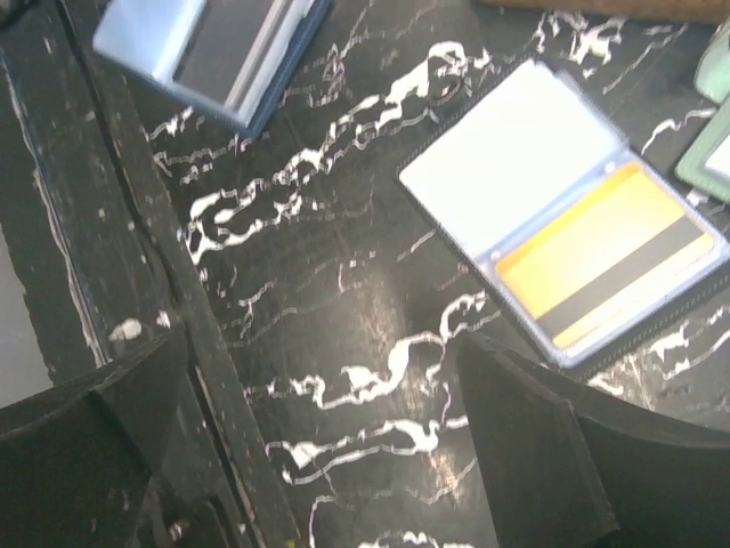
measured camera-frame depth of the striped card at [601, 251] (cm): 25.8
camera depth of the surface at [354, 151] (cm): 30.7
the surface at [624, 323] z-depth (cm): 25.3
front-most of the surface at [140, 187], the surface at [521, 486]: surface at [521, 486]
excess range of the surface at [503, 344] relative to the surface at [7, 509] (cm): 22.0
